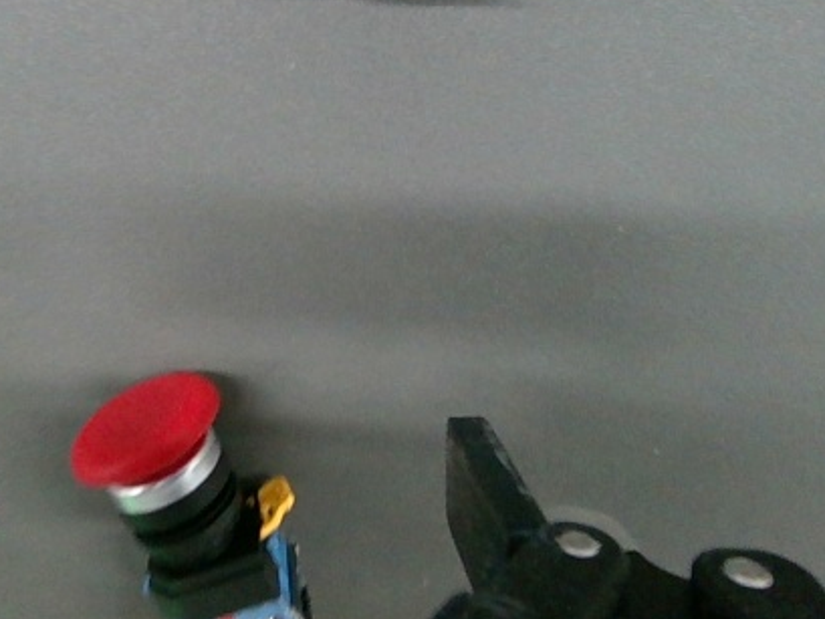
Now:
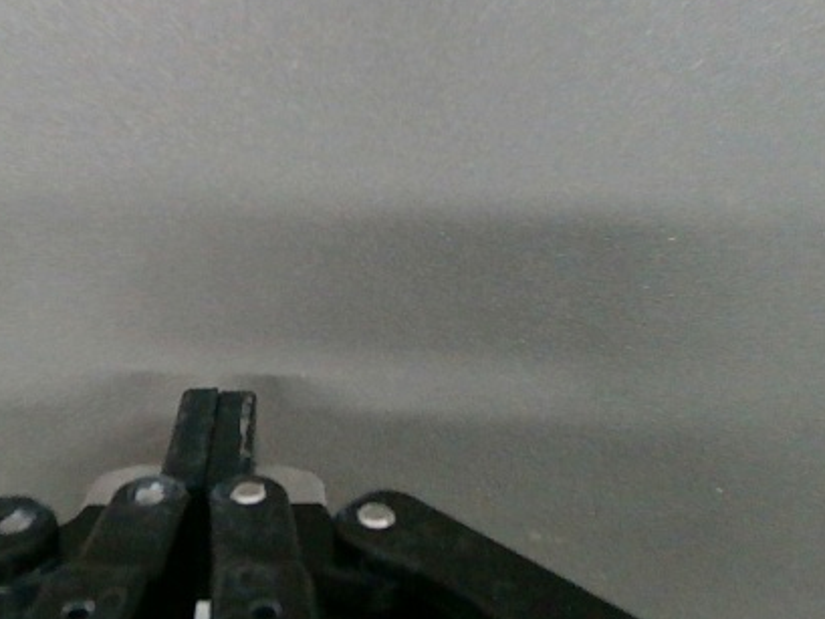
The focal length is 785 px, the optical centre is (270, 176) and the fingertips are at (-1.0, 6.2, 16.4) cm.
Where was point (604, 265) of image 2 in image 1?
[560, 250]
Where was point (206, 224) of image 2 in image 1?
[211, 204]
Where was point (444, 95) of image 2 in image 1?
[423, 97]
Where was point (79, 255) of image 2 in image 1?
[100, 227]
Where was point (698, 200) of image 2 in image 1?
[646, 195]
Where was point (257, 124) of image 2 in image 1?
[258, 117]
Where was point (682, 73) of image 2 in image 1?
[635, 83]
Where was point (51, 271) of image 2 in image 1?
[75, 240]
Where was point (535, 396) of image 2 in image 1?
[496, 363]
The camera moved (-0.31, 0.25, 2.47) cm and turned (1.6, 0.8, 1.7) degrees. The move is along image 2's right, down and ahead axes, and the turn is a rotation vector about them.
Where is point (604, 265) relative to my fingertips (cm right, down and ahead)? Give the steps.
In image 1: (560, 250)
Lens distortion: small
With the camera's turn undone = (560, 250) rotated by (-1.6, -0.8, -1.7) degrees = (551, 263)
Disparity in x = 551 − 604 = -53 px
Pixels from centre = 551 − 270 = 281 px
Depth = (focal length × move right − pixels from centre × move ahead) ÷ disparity = (785 × (-0.31) − 281 × 2.47) ÷ (-53) = (-243.35 − 694.07) ÷ (-53) = -937.42 ÷ (-53) = 17.7 cm
Right of the camera = (x − centre x) × depth ÷ focal length = (604 − 270) × 17.7 ÷ 785 = 7.5 cm
Down from the camera = (y − centre y) × depth ÷ focal length = (265 − 176) × 17.7 ÷ 785 = 2.0 cm
Offset = (right, down, depth) − fingertips = (7.5, 2.0, 17.7) − (-1.0, 6.2, 16.4) = (8.5, -4.2, 1.3) cm
Would the fingertips close on that exact spot? no
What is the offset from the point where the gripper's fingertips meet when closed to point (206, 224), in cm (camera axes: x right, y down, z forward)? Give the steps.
In image 1: (211, 204)
Lens distortion: small
With the camera's turn undone = (211, 204) rotated by (-1.6, -0.8, -1.7) degrees = (201, 228)
Disparity in x = 201 − 206 = -5 px, too small to triangulate
Depth by eye ≈ 17.5 cm
Right of the camera = (x − centre x) × depth ÷ focal length = (206 − 270) × 17.5 ÷ 785 = -1.4 cm
Down from the camera = (y − centre y) × depth ÷ focal length = (224 − 176) × 17.5 ÷ 785 = 1.1 cm
Offset = (right, down, depth) − fingertips = (-1.4, 1.1, 17.5) − (-1.0, 6.2, 16.4) = (-0.4, -5.1, 1.1) cm
Would the fingertips close on that exact spot? no
